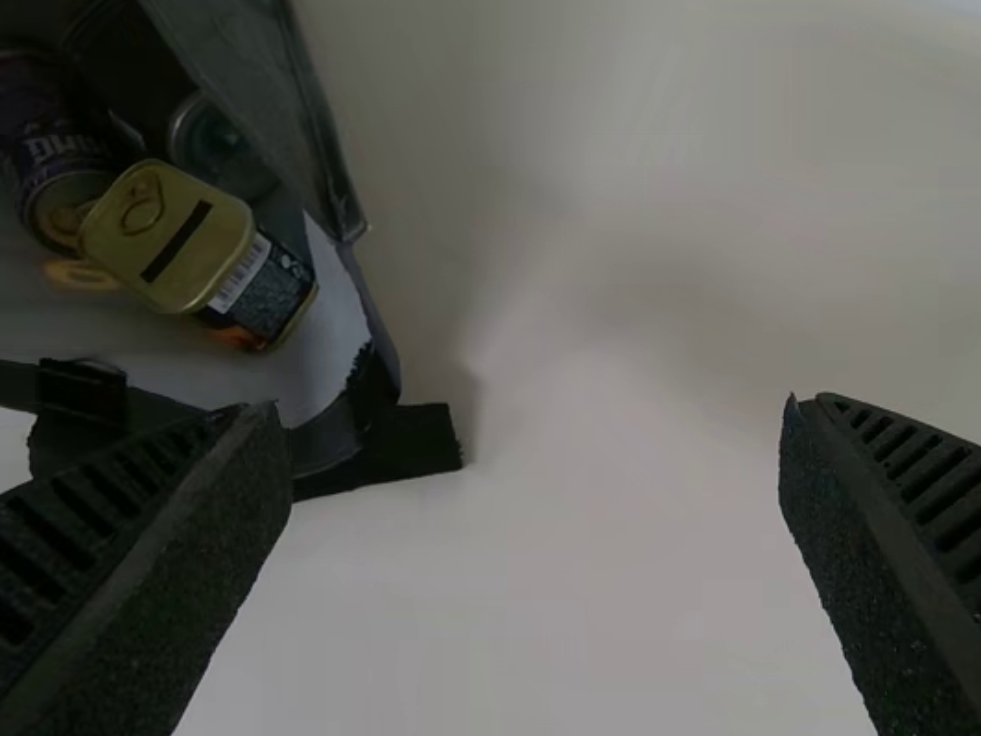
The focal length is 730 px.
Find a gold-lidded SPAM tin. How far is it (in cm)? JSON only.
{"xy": [181, 242], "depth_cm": 30.7}
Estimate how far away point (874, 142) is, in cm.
27.7
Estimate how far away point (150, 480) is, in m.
0.092
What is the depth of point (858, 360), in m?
0.248
